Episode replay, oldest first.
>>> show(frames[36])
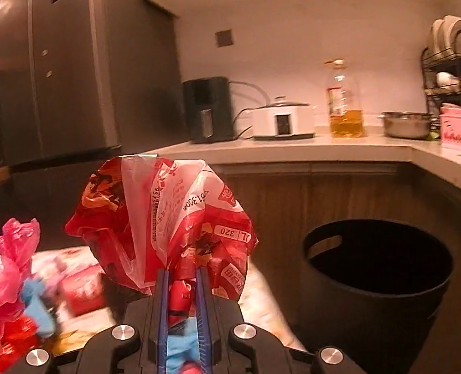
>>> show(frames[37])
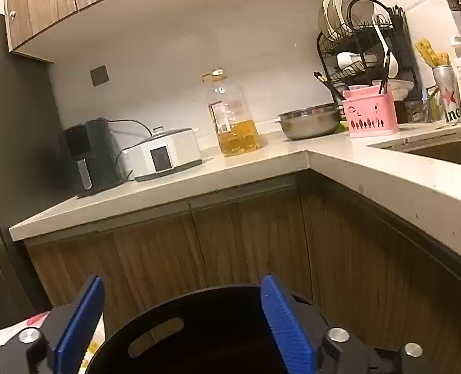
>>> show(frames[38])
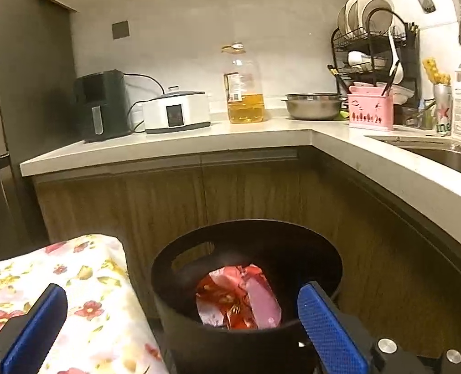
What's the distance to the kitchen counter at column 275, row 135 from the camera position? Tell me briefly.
Somewhere near 805 mm.
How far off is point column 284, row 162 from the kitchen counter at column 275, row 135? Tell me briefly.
Somewhere around 94 mm.
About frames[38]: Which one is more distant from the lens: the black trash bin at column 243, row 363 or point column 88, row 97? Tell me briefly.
Point column 88, row 97, by depth.
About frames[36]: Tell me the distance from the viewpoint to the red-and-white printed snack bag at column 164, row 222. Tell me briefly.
I'd say 126 mm.
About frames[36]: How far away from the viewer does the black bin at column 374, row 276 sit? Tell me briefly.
431 mm from the camera.
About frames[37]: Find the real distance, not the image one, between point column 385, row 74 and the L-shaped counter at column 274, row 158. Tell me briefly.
roughly 400 mm
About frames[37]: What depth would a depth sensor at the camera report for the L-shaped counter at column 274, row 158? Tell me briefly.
The L-shaped counter at column 274, row 158 sits about 707 mm away.
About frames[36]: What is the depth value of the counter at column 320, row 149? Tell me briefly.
832 mm from the camera.
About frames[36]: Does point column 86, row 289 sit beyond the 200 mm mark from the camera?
yes
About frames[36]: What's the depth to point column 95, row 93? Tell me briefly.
Around 848 mm.
